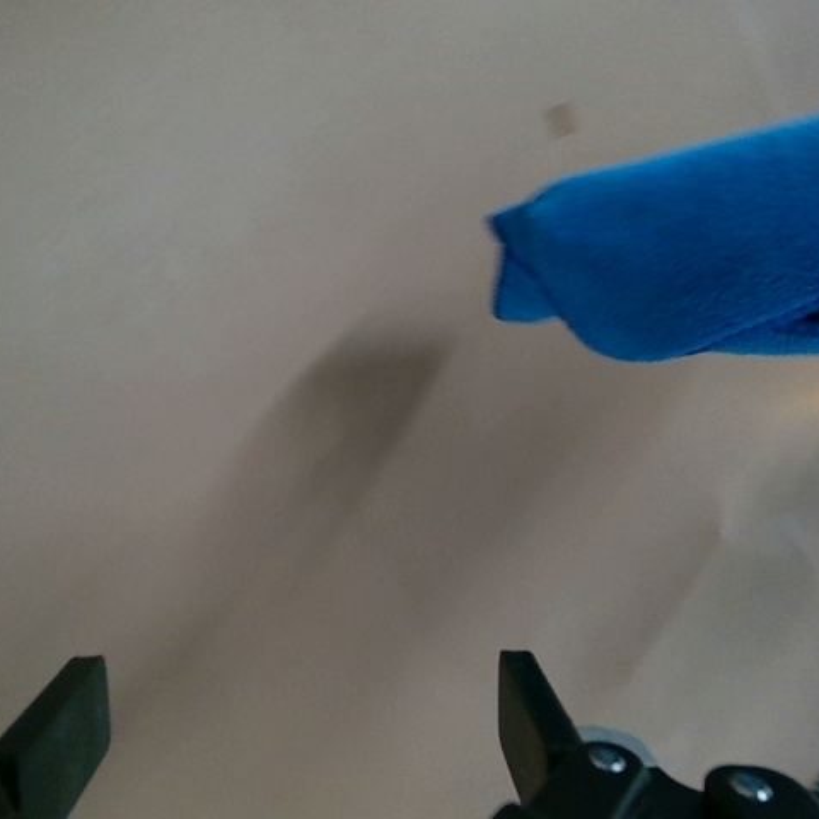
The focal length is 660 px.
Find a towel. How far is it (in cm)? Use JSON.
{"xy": [746, 243], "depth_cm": 24.3}
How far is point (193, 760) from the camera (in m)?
0.390
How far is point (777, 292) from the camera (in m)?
0.244
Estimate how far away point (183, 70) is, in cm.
38.2
